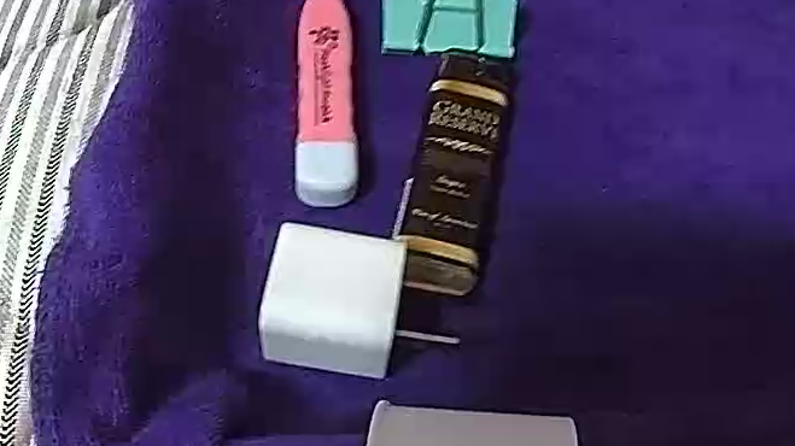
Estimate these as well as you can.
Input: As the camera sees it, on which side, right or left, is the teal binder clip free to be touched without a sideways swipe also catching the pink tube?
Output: right
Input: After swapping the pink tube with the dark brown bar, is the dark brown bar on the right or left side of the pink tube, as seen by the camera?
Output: left
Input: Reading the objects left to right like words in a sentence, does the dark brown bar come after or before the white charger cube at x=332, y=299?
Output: after
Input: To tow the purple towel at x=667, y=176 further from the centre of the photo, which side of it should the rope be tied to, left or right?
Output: right
